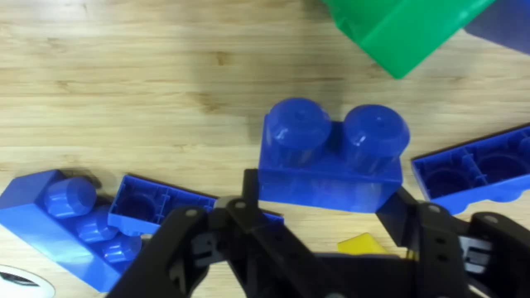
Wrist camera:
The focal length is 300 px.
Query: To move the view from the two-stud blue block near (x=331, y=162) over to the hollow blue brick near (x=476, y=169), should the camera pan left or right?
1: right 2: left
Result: 1: right
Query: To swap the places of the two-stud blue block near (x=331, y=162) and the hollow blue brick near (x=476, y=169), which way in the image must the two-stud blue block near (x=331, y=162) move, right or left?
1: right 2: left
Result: 1: right
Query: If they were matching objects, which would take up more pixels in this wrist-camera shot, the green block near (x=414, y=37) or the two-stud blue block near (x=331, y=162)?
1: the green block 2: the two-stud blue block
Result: 1: the green block
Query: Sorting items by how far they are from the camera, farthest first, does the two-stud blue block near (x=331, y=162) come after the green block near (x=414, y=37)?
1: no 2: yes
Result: 1: no
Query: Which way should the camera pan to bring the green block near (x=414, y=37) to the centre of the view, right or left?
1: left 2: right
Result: 2: right
